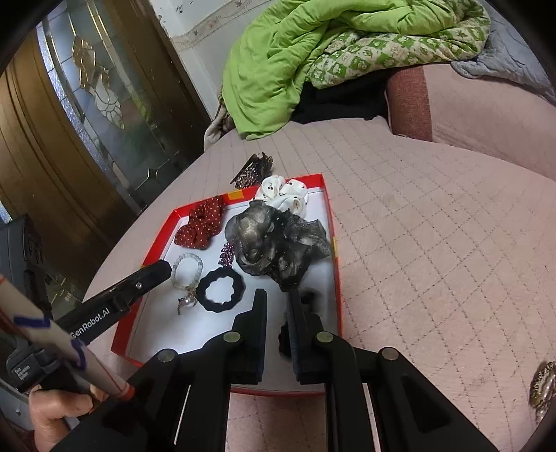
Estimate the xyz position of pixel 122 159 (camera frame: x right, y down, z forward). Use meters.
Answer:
(-0.627, -0.332, 0.670)

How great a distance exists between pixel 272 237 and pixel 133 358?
233mm

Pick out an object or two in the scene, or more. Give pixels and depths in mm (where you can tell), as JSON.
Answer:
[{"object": "green quilt", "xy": [295, 63], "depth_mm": 395}, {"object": "black bead bracelet", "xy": [285, 334]}]

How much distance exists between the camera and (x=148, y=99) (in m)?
0.67

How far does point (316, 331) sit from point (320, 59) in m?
0.59

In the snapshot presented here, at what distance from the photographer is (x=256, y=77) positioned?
0.42m

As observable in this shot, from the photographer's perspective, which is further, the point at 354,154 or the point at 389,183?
the point at 354,154

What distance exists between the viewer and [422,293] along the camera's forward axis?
161 millimetres

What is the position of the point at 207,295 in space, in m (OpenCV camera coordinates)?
(-0.076, 0.063, 0.227)

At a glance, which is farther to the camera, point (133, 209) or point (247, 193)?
point (133, 209)

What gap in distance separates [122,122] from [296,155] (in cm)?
77.8

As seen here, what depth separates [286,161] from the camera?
0.40 metres

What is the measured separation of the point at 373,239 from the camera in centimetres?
22.1

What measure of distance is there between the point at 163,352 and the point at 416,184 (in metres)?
0.34

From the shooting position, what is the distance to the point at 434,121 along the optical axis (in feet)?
1.00

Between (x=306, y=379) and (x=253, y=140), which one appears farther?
(x=253, y=140)

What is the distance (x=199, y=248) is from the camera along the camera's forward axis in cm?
28.1

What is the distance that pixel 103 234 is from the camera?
2.157 feet
